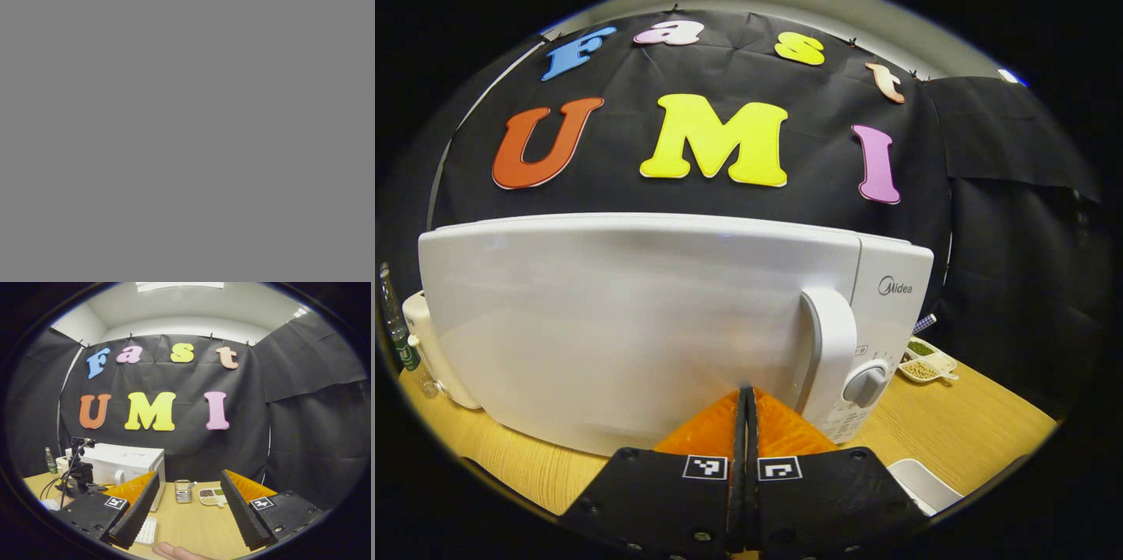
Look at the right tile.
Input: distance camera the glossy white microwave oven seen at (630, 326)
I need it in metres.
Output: 0.105
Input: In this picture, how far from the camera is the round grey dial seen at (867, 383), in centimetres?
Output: 13.5
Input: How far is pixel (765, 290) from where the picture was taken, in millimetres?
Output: 112
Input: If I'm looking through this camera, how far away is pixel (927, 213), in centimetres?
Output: 63.3
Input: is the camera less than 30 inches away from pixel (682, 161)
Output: yes
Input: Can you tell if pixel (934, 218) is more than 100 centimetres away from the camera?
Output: no
